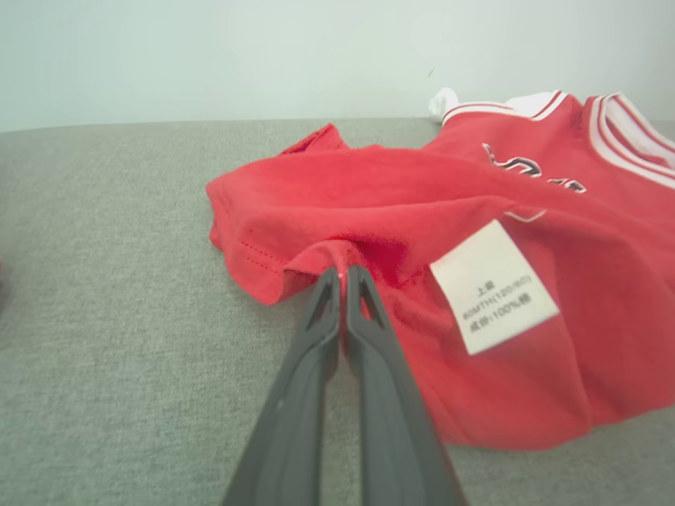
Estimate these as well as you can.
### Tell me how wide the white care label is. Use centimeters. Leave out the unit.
2.6

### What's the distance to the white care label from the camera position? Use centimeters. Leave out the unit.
10.1

